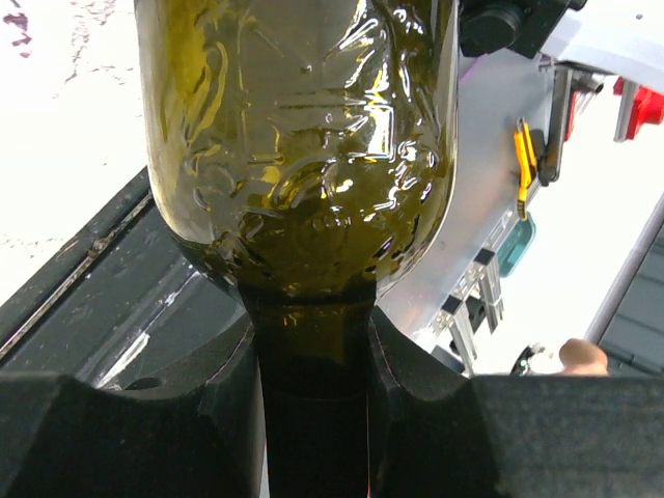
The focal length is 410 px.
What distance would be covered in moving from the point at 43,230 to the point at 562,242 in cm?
242.4

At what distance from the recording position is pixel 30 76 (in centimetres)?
20.6

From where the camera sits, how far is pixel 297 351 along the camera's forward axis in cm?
9.3

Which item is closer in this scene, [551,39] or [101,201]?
[101,201]

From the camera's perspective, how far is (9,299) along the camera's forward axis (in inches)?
9.35

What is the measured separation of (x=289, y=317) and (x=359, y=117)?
45 mm

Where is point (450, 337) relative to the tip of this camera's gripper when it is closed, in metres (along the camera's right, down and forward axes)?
(0.248, 0.156, 0.701)

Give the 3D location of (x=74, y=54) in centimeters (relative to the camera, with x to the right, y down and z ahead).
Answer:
(-14.0, -10.7, 21.5)

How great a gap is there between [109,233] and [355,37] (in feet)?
0.827

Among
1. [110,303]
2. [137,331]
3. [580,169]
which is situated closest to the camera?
[110,303]

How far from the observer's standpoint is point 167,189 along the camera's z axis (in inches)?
3.27

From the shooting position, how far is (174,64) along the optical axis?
72 mm

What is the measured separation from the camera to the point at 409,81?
2.93 inches

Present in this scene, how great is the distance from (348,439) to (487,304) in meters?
0.884

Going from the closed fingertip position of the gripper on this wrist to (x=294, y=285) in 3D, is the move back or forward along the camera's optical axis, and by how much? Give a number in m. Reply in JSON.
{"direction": "back", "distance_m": 0.068}

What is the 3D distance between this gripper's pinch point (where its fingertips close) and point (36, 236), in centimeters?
19.1

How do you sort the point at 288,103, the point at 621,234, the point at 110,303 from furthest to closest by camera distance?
1. the point at 621,234
2. the point at 110,303
3. the point at 288,103

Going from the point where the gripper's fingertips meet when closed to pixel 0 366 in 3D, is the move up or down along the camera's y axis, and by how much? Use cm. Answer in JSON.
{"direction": "down", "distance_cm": 5.1}

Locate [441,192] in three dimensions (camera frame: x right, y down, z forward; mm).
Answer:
(23, -13, 89)

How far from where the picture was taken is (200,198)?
0.252 ft

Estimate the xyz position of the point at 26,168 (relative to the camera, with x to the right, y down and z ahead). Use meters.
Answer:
(-0.169, -0.047, 0.219)

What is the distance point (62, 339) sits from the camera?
0.878ft

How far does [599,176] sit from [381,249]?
266.9 centimetres

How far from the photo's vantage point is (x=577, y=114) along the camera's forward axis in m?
0.812

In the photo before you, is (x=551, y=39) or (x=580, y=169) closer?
(x=551, y=39)

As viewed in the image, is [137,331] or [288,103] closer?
[288,103]

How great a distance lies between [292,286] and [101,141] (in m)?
0.219
